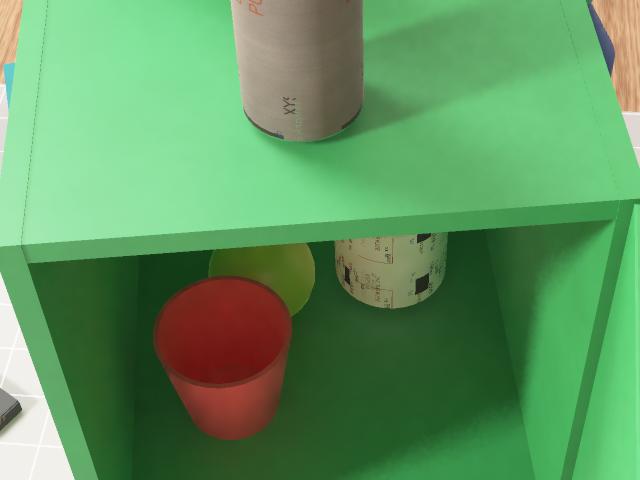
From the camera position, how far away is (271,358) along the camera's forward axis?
79.8 cm

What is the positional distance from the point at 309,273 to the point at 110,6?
10.46 inches

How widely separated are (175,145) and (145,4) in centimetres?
9.8

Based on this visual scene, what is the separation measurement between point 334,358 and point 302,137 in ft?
1.031

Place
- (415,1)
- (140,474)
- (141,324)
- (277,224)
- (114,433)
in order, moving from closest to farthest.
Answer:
(277,224) → (415,1) → (114,433) → (140,474) → (141,324)

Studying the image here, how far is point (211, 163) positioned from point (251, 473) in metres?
0.292

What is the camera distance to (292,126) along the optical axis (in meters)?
0.532

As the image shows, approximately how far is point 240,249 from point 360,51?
11.89 inches

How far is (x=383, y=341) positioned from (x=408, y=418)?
0.061m

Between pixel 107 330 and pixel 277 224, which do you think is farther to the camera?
pixel 107 330

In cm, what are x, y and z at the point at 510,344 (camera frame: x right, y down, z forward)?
(12.2, 6.7, 81.9)

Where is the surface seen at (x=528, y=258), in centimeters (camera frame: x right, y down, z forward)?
(12.0, 1.1, 73.2)

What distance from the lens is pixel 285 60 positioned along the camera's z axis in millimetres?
504

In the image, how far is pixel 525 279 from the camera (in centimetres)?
74.7

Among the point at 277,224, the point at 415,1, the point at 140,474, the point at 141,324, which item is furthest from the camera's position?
the point at 141,324

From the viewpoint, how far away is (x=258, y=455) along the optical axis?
30.76 inches

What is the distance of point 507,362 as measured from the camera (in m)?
0.819

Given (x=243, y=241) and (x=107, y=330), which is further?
(x=107, y=330)

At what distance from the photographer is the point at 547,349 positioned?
695mm

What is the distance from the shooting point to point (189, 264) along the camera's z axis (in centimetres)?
88.2

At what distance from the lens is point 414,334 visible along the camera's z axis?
83.6 cm

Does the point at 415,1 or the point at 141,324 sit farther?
the point at 141,324

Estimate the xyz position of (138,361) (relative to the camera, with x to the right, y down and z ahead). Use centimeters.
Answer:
(-11.8, 7.9, 83.0)
